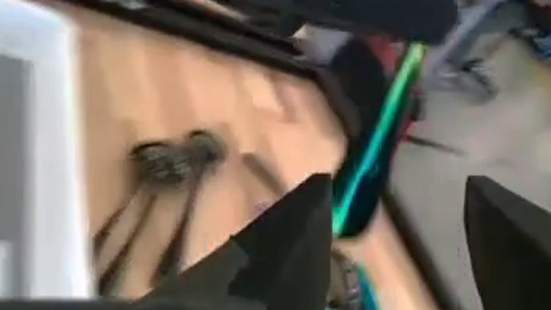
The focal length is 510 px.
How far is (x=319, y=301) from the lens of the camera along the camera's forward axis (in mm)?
90

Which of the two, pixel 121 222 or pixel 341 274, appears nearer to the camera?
pixel 121 222

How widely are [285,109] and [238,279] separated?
61.6 cm

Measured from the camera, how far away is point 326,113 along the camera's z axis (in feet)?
2.426

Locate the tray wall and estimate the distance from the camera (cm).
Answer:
(24, 34), 46.2 cm

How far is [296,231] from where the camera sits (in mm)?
78

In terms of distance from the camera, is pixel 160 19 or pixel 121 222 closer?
pixel 121 222

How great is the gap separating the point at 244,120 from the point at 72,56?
0.190 meters

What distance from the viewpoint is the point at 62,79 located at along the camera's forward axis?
18.38 inches

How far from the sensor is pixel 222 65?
0.665m

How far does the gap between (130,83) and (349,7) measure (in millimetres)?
444

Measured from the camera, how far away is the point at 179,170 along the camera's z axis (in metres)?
0.483

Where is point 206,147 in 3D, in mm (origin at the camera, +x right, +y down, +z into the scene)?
(-65, -8, 520)

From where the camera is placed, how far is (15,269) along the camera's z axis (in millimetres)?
342

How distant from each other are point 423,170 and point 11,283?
257.6 cm

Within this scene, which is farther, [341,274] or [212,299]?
[341,274]

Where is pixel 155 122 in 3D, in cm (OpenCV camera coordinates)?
(-11.2, -3.3, 51.7)

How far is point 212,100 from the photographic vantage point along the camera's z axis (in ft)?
1.968
